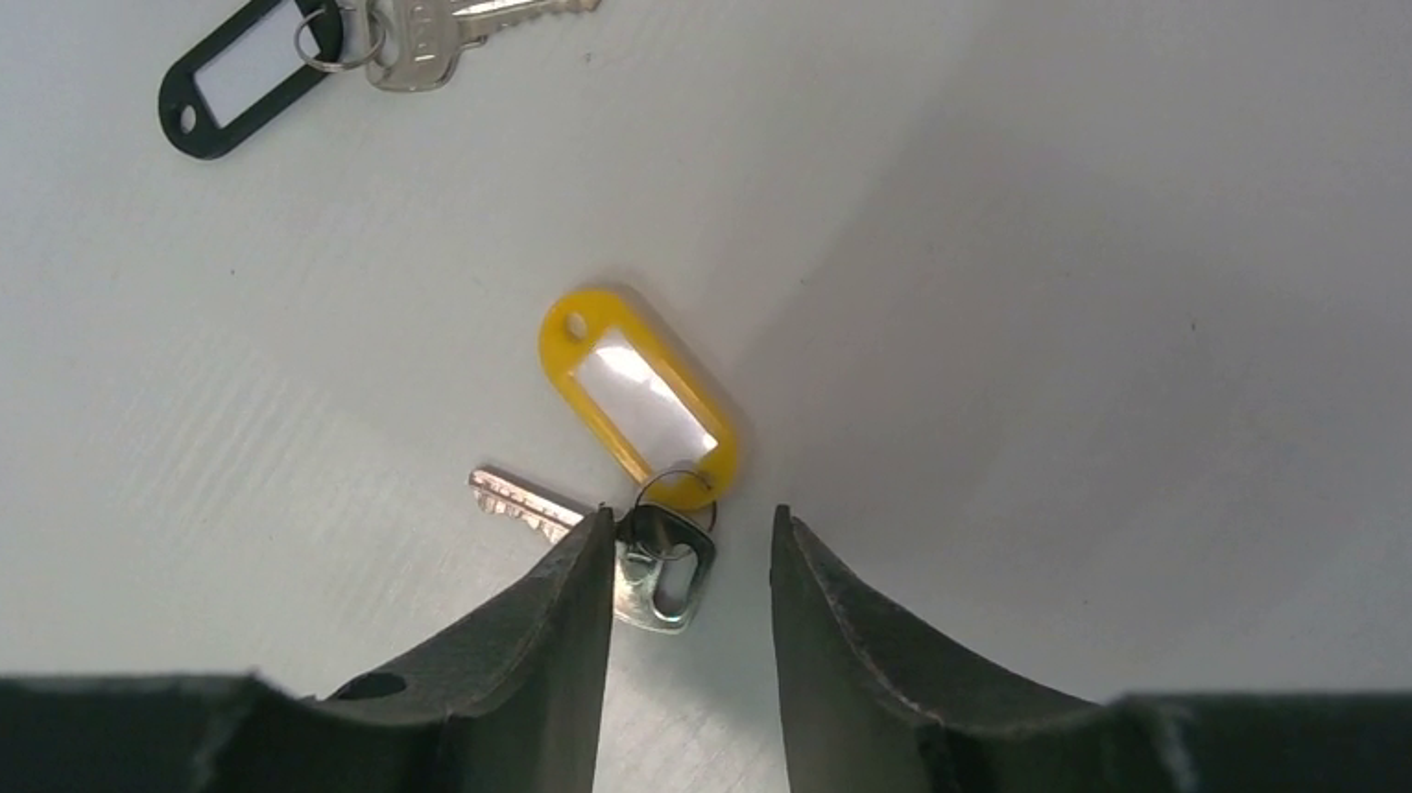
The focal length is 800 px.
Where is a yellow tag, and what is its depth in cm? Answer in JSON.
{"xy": [639, 391], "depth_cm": 15.6}
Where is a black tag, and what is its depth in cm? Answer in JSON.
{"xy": [263, 71], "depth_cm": 16.7}
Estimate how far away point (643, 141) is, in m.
0.15
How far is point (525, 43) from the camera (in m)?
0.16
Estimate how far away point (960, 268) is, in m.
0.14
